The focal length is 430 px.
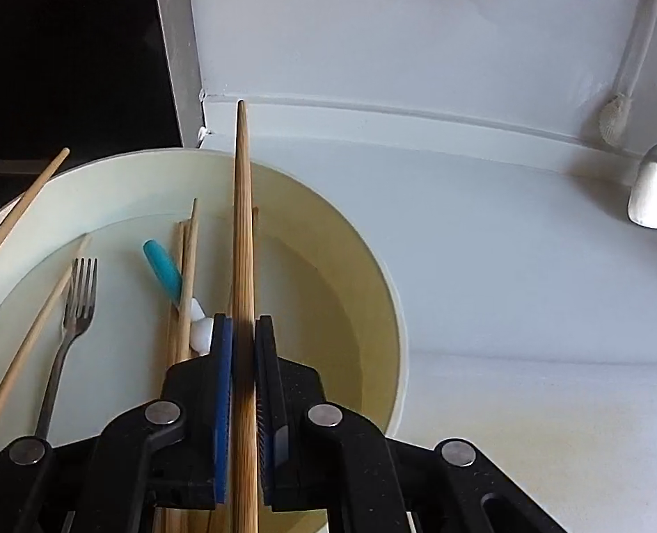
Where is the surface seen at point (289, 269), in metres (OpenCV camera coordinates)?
(-0.027, 0.002, 0.299)

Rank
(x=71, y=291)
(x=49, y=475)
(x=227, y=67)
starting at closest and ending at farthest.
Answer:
(x=49, y=475)
(x=71, y=291)
(x=227, y=67)

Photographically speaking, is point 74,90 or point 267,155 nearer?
point 74,90

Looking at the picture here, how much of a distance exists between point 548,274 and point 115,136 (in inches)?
16.59

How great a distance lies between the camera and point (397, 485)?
64 mm

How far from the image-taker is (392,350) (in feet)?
0.710

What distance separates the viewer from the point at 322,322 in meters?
0.276

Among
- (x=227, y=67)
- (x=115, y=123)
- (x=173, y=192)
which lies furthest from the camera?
(x=227, y=67)

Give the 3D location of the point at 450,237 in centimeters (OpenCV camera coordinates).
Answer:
(10.8, -2.4, 36.5)

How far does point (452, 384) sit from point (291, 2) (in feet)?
1.125

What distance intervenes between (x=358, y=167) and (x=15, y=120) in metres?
0.362

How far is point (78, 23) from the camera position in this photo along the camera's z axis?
0.265 metres

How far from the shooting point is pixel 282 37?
1.200ft

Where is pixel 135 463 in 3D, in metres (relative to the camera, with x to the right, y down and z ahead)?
(-0.031, 0.034, 0.061)

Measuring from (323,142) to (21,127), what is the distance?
0.325 metres

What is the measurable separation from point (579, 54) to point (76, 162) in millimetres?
547

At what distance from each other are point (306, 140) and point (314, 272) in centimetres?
19.8

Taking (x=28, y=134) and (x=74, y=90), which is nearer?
(x=74, y=90)

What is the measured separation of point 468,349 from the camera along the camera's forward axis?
0.963ft

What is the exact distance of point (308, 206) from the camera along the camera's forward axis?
0.912ft

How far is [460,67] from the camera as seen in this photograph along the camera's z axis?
38.3 cm

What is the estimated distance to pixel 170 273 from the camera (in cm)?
26.0

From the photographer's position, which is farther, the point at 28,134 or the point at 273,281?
the point at 28,134
